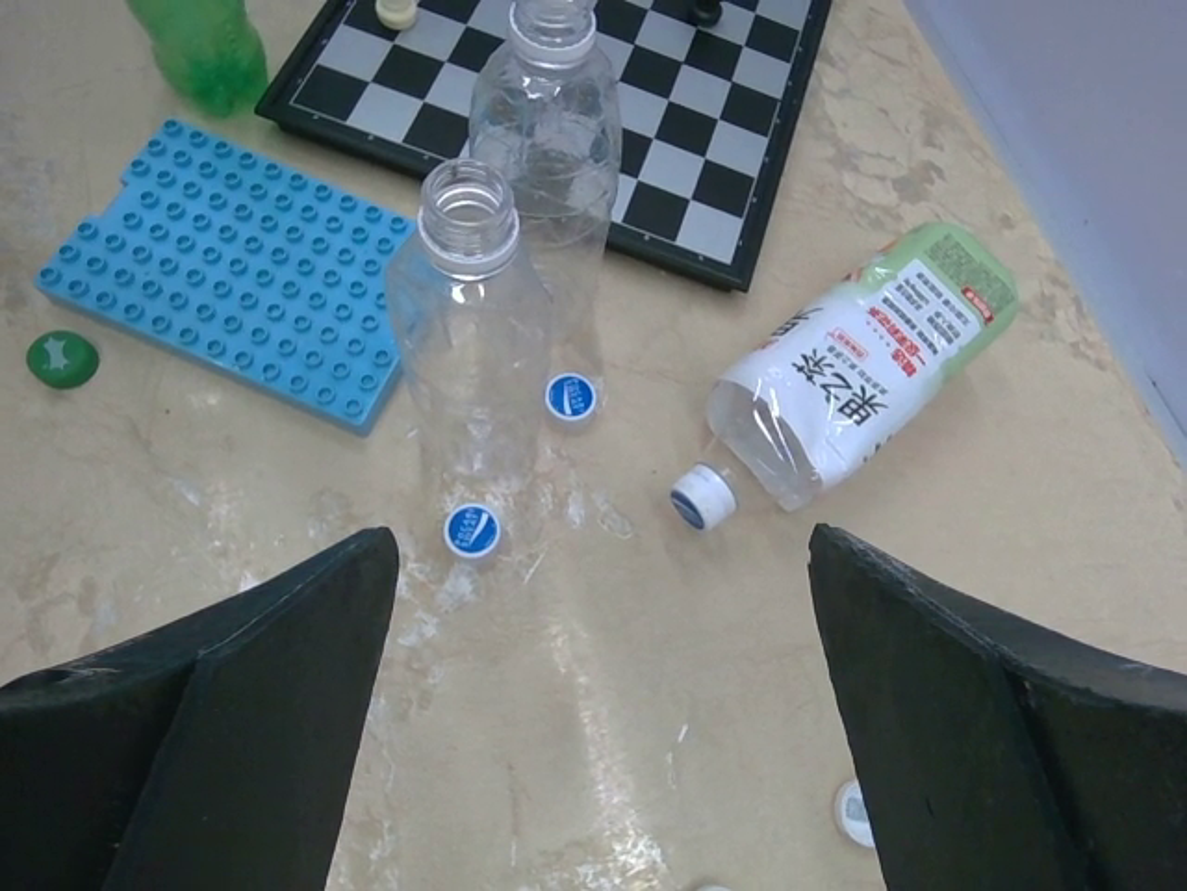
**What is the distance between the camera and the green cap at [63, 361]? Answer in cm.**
About 37.2 cm

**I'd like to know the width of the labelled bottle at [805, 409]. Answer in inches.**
About 3.1 in

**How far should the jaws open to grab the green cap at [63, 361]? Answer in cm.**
About 3.2 cm

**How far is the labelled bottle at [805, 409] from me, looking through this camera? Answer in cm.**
About 36.2 cm

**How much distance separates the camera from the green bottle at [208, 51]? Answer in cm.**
About 40.8 cm

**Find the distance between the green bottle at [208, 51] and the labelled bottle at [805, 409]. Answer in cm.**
About 38.7 cm

